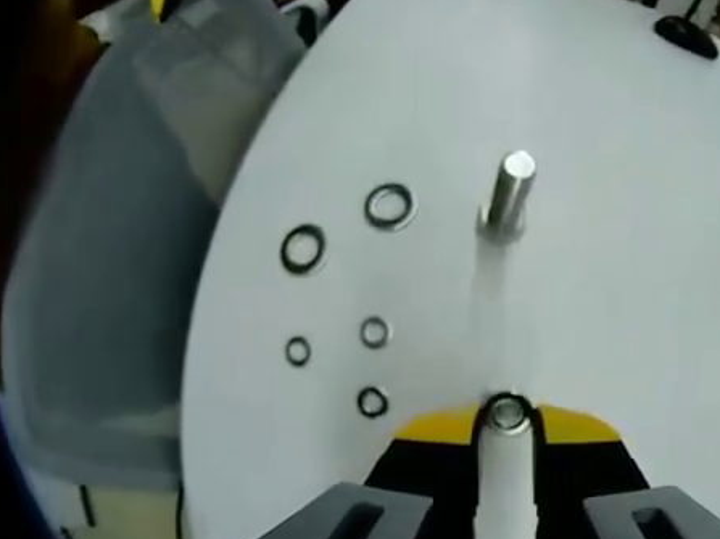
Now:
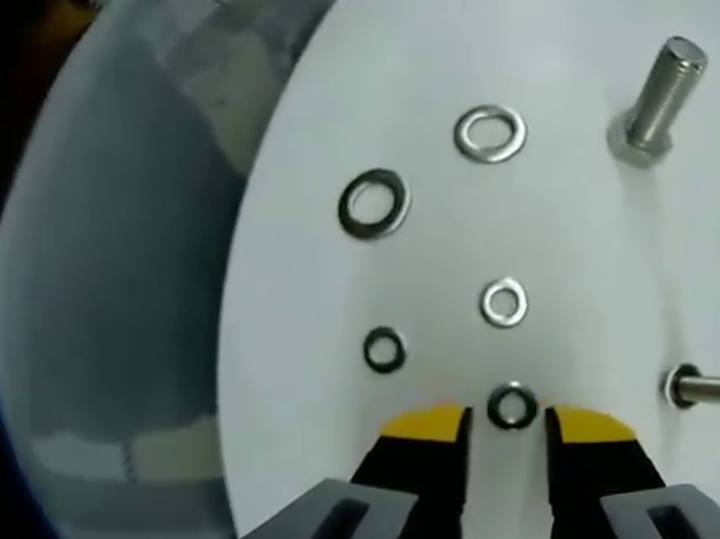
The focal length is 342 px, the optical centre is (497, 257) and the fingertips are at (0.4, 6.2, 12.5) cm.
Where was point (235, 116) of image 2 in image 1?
[213, 153]
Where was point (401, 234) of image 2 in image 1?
[321, 273]
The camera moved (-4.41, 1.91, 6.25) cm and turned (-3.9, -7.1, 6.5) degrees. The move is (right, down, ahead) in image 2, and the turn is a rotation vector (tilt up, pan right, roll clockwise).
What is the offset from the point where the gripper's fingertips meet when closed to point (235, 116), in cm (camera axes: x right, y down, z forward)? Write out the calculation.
In image 1: (213, 153)
Lens distortion: too large to triangulate
Estimated depth ≈ 17.0 cm
Right of the camera ≈ -18.1 cm
Down from the camera ≈ -9.8 cm
Offset = (right, down, depth) - fingertips = (-18.1, -9.8, 17.0) - (0.4, 6.2, 12.5) = (-18.5, -16.0, 4.5) cm
Between the fingers? no
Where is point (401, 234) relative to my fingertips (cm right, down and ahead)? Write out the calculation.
In image 1: (321, 273)
Lens distortion: too large to triangulate
Estimated depth ≈ 14.6 cm
Right of the camera = (x - centre x) × depth / focal length = (401 - 497) × 14.6 / 342 = -4.1 cm
Down from the camera = (y - centre y) × depth / focal length = (234 - 257) × 14.6 / 342 = -1.0 cm
Offset = (right, down, depth) - fingertips = (-4.1, -1.0, 14.6) - (0.4, 6.2, 12.5) = (-4.5, -7.2, 2.1) cm
Between the fingers? no
